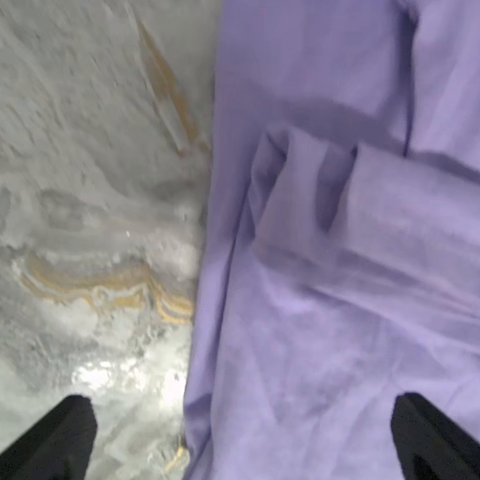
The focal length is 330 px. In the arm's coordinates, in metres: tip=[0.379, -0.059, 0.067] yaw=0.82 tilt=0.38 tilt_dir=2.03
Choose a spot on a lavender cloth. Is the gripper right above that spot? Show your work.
Lavender cloth: pixel (448, 268)
Spot straight below the gripper: (229, 339)
Gap right in the image ≈ 0.085 m
Gap up in the image ≈ 0.032 m
Image right, in the arm's axes = (cos(yaw), sin(yaw)) = (cos(0.82), sin(0.82)) = (0.682, 0.731)
Image up, in the arm's axes = (-sin(yaw), cos(yaw)) = (-0.731, 0.682)
Move = gap right × image right + gap up × image up = 0.085 × (0.682, 0.731) + 0.032 × (-0.731, 0.682) = (0.035, 0.084) m
New position = tip + move = (0.379, -0.059) + (0.035, 0.084) = (0.414, 0.025) m
Distance to move = √(0.035² + 0.084²) = 0.091 m
Lined up (within 0.02 m)? 0.091 ≥ 0.02, so no
